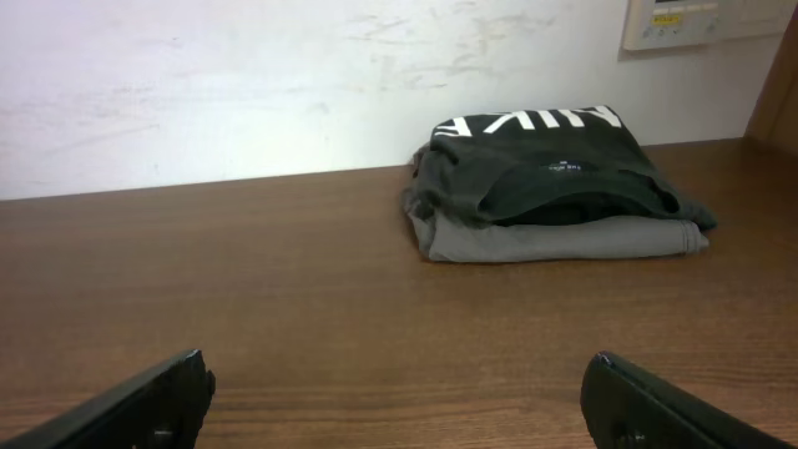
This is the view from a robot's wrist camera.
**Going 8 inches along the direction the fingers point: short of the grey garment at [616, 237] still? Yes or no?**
yes

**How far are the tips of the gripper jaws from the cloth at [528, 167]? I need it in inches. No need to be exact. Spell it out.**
fourteen inches

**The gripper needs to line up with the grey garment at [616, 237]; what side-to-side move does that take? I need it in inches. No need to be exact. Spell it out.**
right: eight inches

